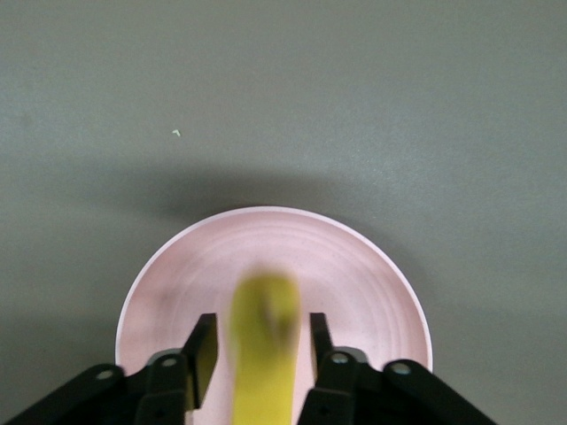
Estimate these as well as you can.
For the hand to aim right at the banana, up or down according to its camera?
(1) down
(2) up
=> (1)
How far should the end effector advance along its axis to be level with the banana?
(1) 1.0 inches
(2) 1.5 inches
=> (2)
